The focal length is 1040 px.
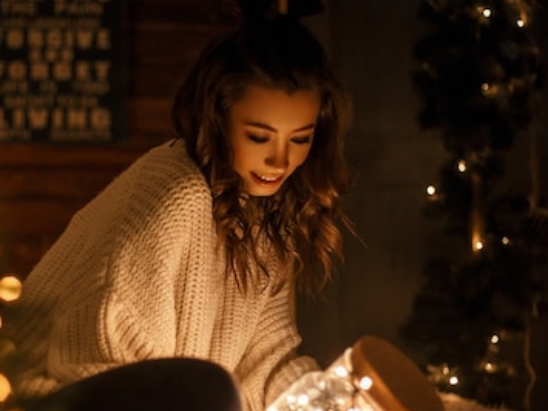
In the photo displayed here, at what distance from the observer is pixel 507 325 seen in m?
2.73

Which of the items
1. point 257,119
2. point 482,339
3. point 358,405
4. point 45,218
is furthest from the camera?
point 45,218

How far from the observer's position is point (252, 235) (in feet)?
5.63

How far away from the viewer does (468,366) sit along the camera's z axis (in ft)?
8.84

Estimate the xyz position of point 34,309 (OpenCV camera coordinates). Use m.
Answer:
(-0.19, 0.08, 0.83)

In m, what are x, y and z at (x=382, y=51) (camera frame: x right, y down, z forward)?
(0.30, -0.43, 2.94)

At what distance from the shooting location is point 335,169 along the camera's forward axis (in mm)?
1793

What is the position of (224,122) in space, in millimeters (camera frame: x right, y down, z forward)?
(-79, -132, 1656)

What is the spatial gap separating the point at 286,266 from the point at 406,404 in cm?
50

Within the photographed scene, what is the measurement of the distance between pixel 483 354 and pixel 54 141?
4.66 ft

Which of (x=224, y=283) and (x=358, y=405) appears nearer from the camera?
(x=358, y=405)

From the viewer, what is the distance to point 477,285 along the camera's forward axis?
270cm

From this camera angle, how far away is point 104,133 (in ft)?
10.4

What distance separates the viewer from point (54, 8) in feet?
10.5

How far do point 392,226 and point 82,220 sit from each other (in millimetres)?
1420

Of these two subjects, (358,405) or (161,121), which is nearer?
(358,405)

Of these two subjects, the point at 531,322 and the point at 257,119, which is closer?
the point at 257,119

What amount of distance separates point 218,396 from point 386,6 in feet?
6.04

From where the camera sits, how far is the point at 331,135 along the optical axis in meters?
1.75

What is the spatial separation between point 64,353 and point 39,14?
195cm

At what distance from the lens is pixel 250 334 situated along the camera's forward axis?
5.78 ft

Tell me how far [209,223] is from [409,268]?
1.39 meters

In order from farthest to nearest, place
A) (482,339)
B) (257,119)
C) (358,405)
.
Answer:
(482,339), (257,119), (358,405)
